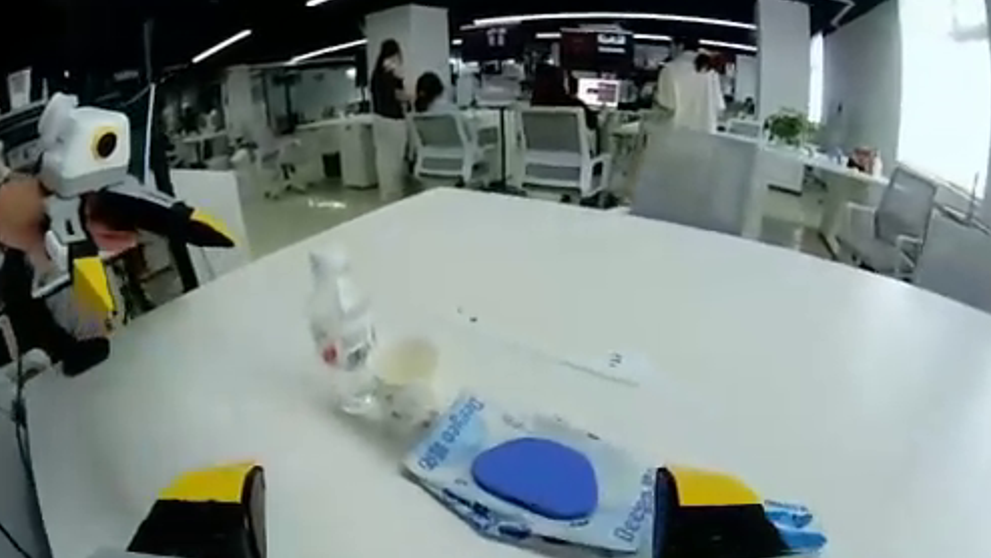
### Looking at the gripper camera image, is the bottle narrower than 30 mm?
no

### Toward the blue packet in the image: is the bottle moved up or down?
down

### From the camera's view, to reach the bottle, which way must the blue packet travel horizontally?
left

